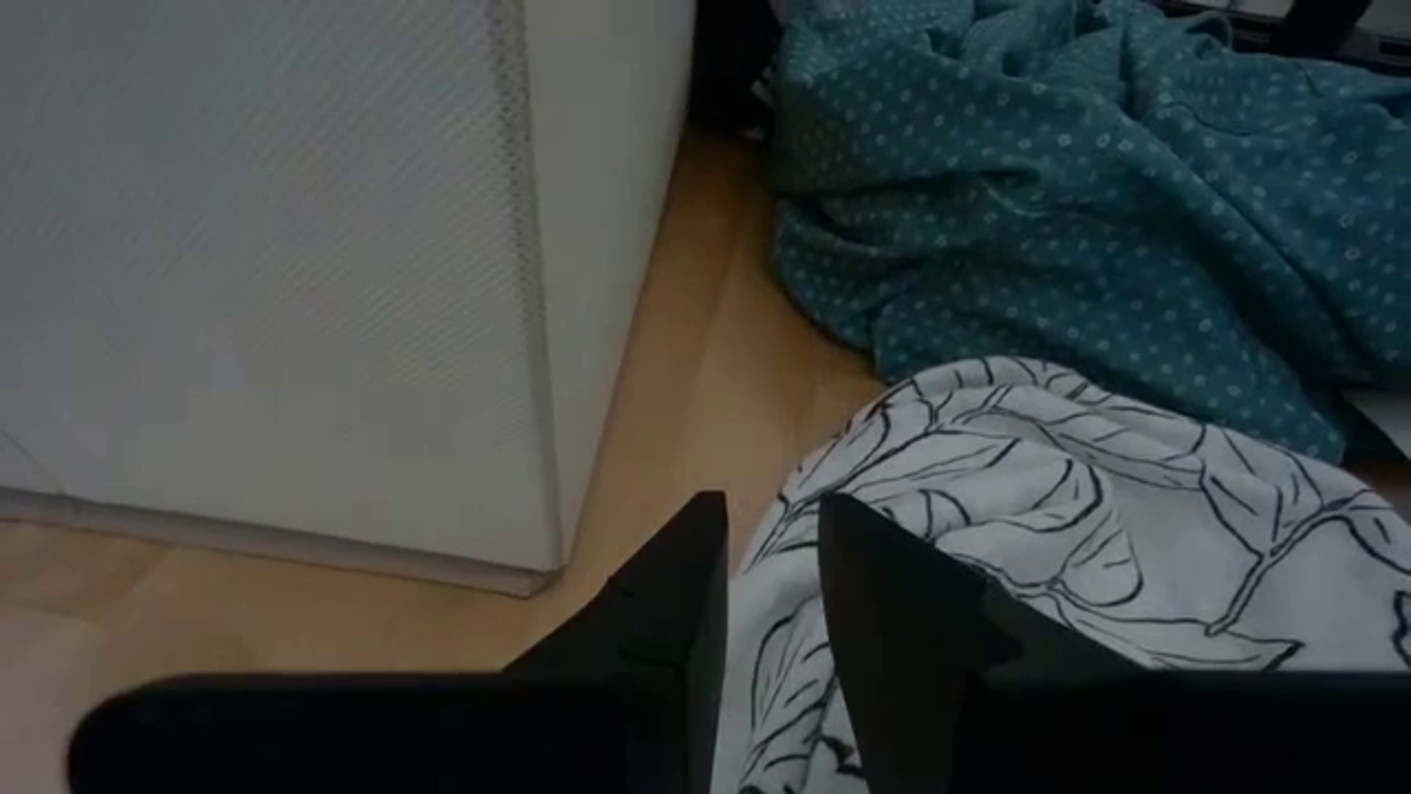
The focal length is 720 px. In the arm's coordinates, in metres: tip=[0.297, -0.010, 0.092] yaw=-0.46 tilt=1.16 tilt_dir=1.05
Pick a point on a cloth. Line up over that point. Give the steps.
Cloth: pixel (1182, 539)
Going straight down, the gripper lands at: (732, 668)
Gap right in the picture ≈ 0.127 m
Gap up in the picture ≈ 0.048 m
Picture right, in the arm's axes = (cos(yaw), sin(yaw)) = (cos(-0.46), sin(-0.46)) = (0.896, -0.444)
Picture up, in the arm's axes = (-sin(yaw), cos(yaw)) = (0.444, 0.896)
Move = gap right * picture right + gap up * picture up = 0.127 * (0.896, -0.444) + 0.048 * (0.444, 0.896) = (0.135, -0.013) m
New position = tip + move = (0.297, -0.010) + (0.135, -0.013) = (0.432, -0.023) m
Length of the move = sqrt(0.135^2 + (-0.013)^2) = 0.136 m
Lined up already (within 0.02 m)? 0.136 >= 0.02, so no
